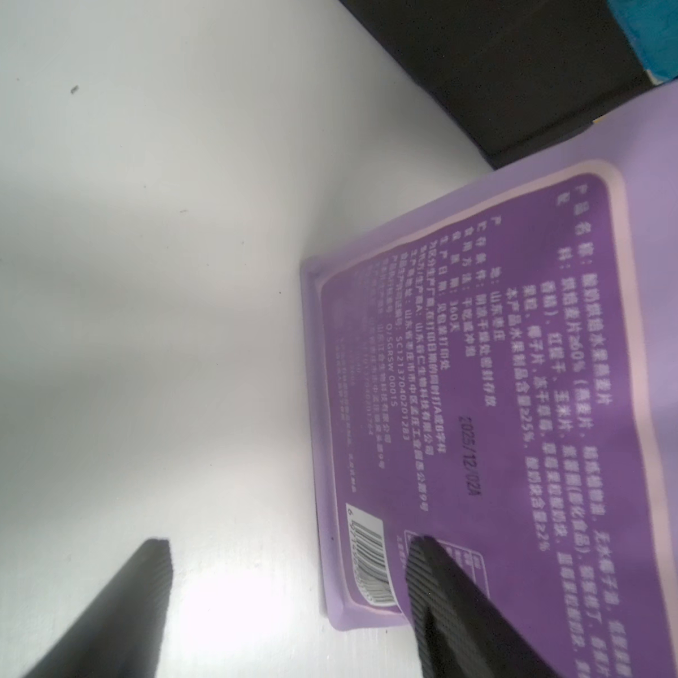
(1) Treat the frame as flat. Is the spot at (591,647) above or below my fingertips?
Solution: Below
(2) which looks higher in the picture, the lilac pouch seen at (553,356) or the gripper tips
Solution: The lilac pouch seen at (553,356)
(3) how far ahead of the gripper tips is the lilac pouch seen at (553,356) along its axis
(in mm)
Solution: Approx. 22 mm
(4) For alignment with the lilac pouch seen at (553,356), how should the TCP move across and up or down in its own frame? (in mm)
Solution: Right 68 mm, up 40 mm
